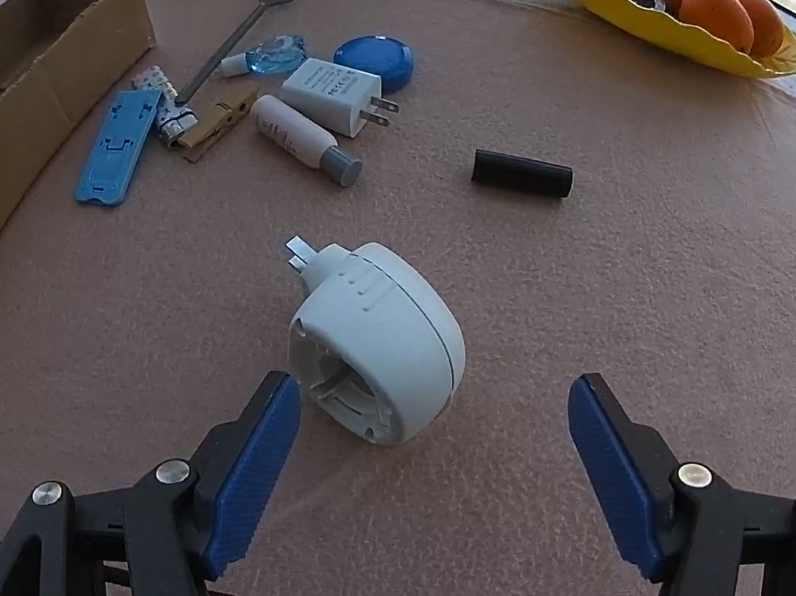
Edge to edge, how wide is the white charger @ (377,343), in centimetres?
It's about 5.8 cm across.
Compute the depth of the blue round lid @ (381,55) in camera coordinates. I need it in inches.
The depth is 10.6 in.
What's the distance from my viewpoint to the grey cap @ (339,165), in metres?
It's roughly 0.222 m from the lens.
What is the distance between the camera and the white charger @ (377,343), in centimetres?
13.7 cm or so.
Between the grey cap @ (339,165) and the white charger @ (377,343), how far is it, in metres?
About 0.113 m, straight-line.
